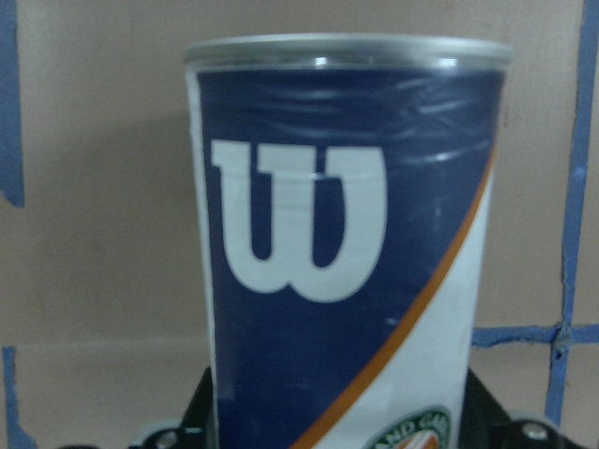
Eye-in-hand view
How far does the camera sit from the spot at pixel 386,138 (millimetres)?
107 mm.
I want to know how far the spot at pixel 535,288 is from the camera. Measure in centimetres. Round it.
It's 21 cm away.
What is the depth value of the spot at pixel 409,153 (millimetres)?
110 mm from the camera.
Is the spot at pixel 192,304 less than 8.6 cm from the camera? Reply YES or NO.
NO.
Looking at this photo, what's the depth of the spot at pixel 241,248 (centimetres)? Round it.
The camera is 11 cm from the spot at pixel 241,248.
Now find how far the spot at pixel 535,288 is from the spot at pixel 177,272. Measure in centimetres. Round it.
I get 16 cm.
